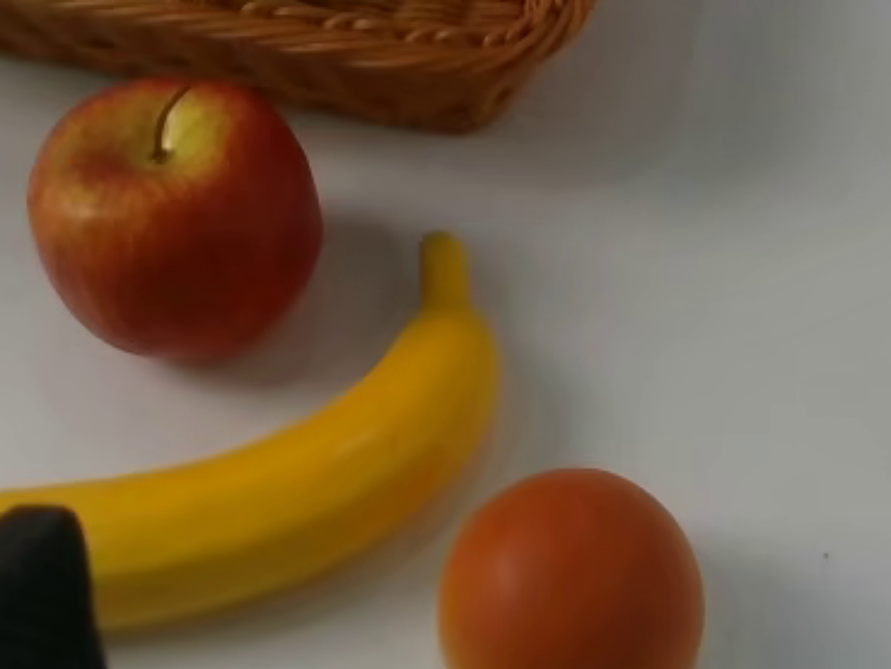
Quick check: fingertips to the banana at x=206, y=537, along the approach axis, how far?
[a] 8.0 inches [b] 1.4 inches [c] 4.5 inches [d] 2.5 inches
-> a
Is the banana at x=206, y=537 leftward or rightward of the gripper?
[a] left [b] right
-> a
